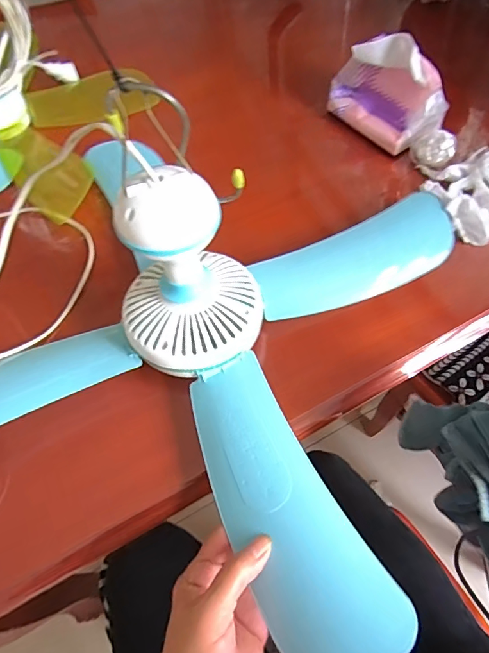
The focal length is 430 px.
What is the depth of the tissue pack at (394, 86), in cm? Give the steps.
Opposite edges: (349, 59), (441, 124)
True size ≈ 13.3 cm
Size in the image = √((441 - 349)² + (124 - 59)²) = 113 px
Distance = focal length · true size / size in the image = 430 · 13.3 / 113 = 50.6 cm
